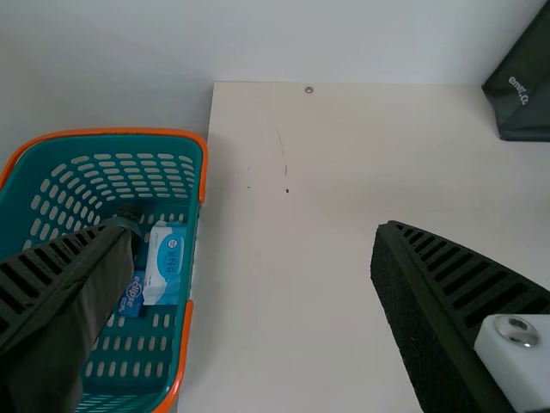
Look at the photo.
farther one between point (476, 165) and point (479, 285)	point (476, 165)
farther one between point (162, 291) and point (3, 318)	point (162, 291)
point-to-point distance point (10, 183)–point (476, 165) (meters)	0.675
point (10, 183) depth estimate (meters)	0.437
